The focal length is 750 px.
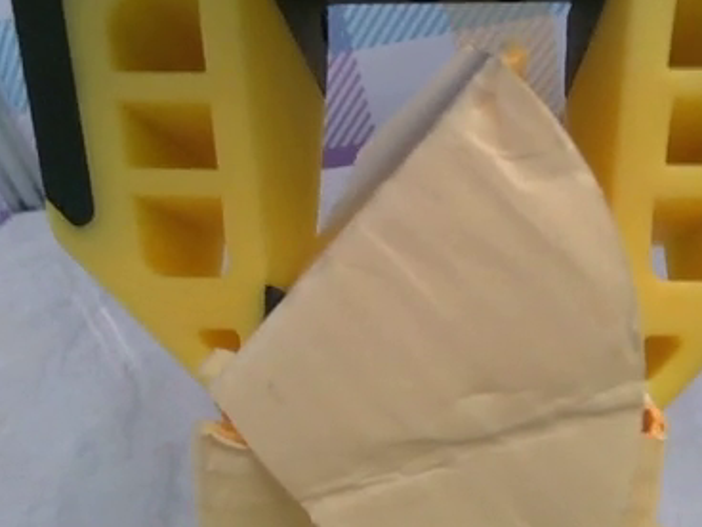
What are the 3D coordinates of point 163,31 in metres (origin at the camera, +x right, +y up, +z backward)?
(-0.022, 0.027, -0.091)

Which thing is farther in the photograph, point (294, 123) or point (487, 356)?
point (294, 123)

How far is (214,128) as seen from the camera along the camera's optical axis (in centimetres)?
8.5

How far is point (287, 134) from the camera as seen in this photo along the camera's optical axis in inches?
3.96

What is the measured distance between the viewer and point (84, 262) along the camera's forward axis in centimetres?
9.1

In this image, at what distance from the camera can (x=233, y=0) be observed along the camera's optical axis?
8.2 centimetres

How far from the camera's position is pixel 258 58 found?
0.290 feet

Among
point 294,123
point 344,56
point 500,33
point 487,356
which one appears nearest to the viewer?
point 487,356

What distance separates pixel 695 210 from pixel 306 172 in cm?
5.5

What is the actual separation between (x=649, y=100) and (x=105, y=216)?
2.44 inches

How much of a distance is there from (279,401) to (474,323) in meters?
0.017

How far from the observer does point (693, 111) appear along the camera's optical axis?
0.262 feet

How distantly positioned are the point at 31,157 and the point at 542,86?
522mm

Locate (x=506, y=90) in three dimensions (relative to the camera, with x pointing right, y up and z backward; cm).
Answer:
(1.2, 1.4, -5.9)

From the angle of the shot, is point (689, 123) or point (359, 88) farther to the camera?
point (359, 88)

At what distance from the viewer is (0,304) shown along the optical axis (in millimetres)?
613

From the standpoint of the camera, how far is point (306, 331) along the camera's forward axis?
6.1cm

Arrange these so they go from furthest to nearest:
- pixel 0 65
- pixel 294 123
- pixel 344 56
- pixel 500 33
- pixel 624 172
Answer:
pixel 0 65 → pixel 344 56 → pixel 500 33 → pixel 294 123 → pixel 624 172

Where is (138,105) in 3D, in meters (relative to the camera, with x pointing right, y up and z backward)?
(-0.024, 0.018, -0.087)

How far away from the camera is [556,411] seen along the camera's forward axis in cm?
5.7

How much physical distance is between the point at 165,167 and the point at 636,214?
5.6cm

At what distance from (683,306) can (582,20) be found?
0.051 metres
